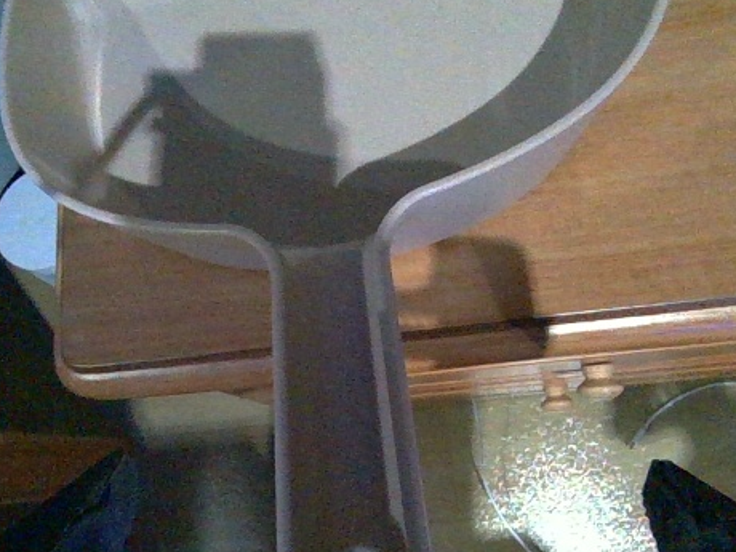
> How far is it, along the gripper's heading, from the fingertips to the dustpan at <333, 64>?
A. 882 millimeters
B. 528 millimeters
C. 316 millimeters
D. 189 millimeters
D
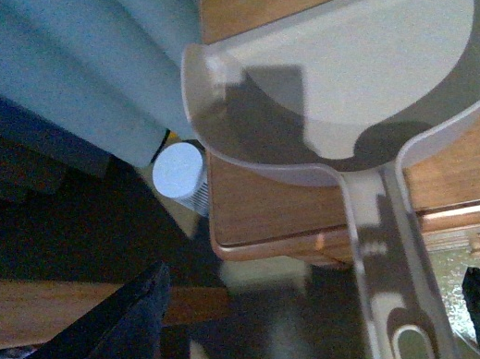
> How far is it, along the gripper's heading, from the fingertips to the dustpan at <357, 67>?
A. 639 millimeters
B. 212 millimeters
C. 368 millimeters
B
